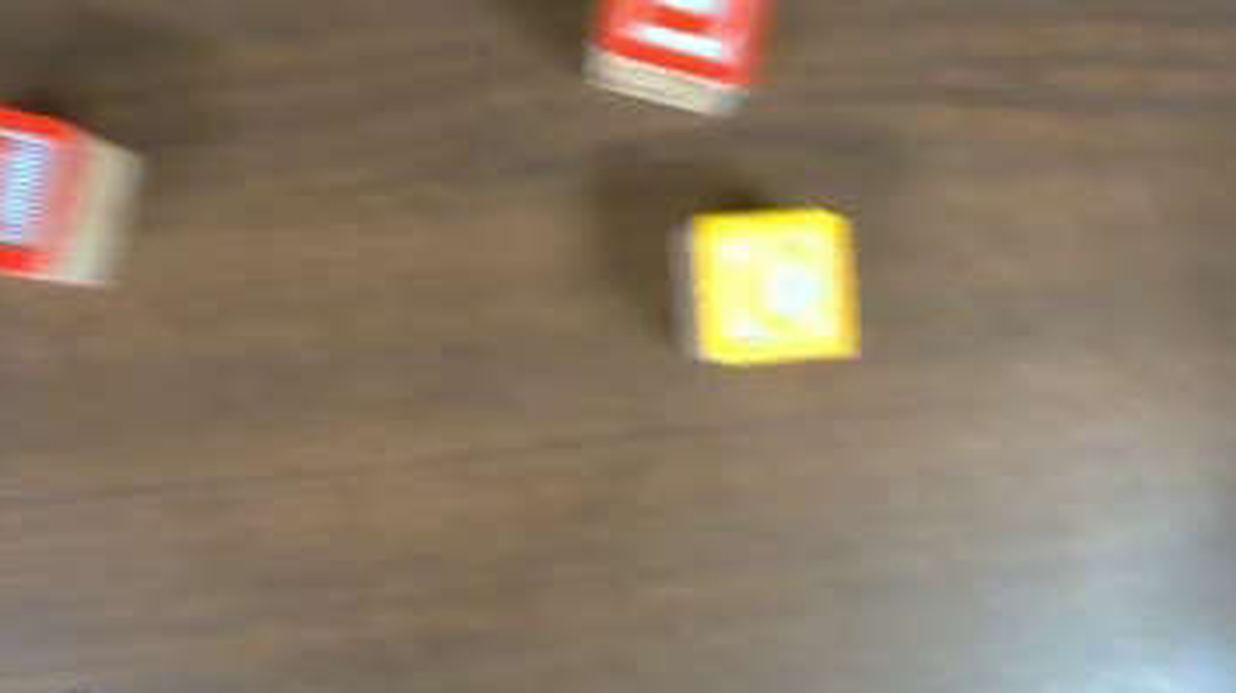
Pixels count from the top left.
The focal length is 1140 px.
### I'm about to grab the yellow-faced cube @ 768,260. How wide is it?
Around 3.6 centimetres across.

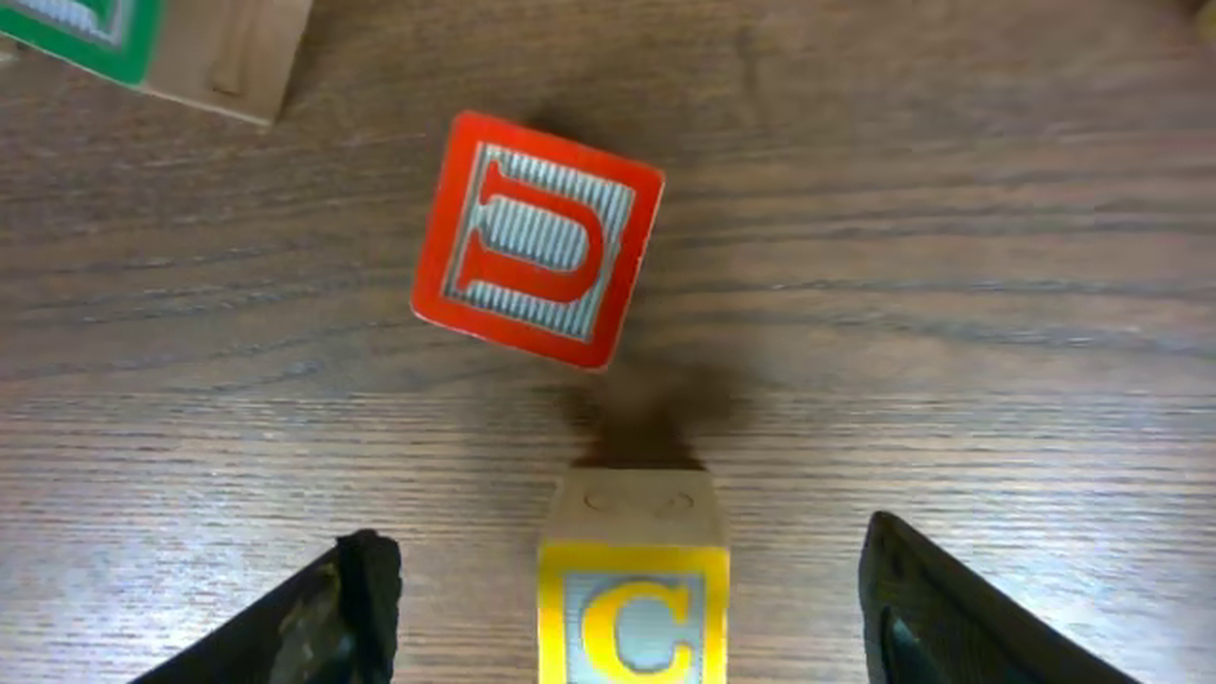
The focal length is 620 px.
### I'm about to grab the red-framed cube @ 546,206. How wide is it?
Around 3.1 centimetres across.

